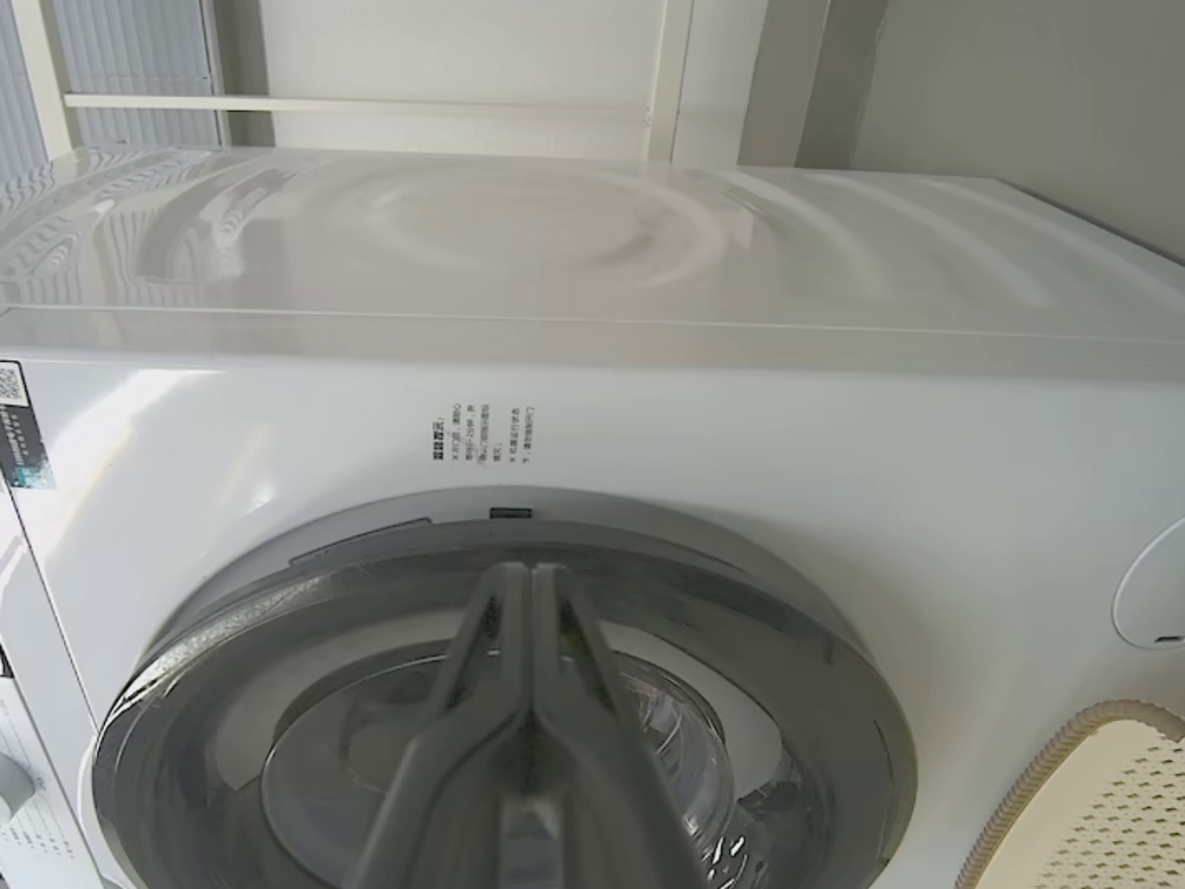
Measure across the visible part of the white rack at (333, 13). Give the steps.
True span ~ 76.8 cm
Endpoints: (13, 13), (692, 13)
Apparent span = 692 - 13 = 679 px
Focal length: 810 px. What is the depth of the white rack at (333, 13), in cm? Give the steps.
Distance from the camera = focal length * true span / apparent span = 810 * 76.8 / 679 = 91.6 cm
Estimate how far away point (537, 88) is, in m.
1.00
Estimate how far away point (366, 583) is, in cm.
34.3
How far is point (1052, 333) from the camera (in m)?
0.38
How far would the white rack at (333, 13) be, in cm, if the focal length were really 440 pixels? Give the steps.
Distance from the camera = focal length * true span / apparent span = 440 * 76.8 / 679 = 49.8 cm
